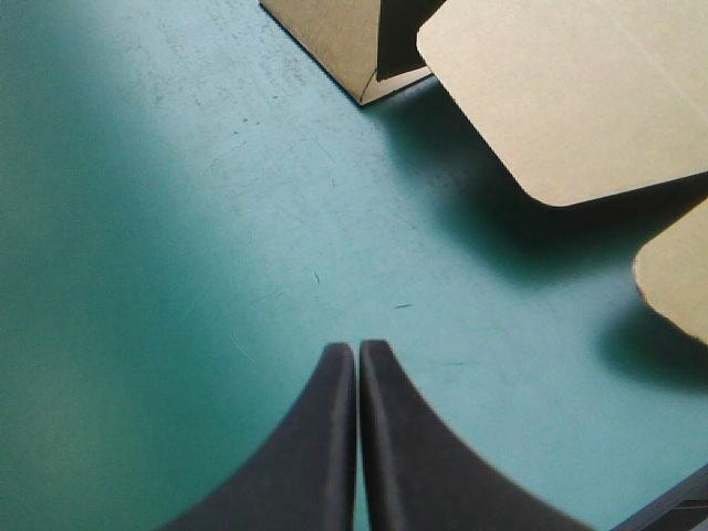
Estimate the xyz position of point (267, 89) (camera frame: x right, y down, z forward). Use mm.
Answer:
(-62, -111, 409)

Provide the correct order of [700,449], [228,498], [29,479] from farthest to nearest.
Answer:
[29,479]
[700,449]
[228,498]

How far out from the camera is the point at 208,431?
0.848ft

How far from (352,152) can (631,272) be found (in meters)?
0.177

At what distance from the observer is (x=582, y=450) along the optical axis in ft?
0.761

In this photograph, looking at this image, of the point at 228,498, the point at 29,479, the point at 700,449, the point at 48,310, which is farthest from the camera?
the point at 48,310

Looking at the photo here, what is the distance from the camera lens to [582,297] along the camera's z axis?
274 mm

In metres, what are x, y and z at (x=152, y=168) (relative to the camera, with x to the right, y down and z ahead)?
(-0.134, -0.047, 0.373)

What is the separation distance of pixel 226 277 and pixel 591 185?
196 mm

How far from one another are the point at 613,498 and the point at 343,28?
34.7cm

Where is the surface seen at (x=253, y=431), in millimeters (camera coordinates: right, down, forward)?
(-45, 90, 255)

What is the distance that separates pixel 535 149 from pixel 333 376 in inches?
8.26

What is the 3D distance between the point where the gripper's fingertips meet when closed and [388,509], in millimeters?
58

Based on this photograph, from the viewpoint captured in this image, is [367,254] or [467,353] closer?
[467,353]

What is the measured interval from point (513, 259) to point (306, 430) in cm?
23.1

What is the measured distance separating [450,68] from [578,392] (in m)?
0.179

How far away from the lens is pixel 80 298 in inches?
12.44

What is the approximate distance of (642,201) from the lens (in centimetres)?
30.3

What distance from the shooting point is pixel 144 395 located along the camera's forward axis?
27.4 cm

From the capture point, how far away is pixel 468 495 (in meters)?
0.064

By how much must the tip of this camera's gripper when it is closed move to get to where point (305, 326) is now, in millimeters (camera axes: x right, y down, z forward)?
(-24, 15, 164)

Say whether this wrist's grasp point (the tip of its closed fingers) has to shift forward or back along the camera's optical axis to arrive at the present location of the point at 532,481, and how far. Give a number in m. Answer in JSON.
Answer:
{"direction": "forward", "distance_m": 0.107}

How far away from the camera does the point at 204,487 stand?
0.244m

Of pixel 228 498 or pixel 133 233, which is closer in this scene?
pixel 228 498

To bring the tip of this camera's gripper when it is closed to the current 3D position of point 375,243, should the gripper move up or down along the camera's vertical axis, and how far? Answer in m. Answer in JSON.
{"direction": "up", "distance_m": 0.028}

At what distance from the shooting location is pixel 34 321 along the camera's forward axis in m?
0.311

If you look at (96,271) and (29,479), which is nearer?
(29,479)
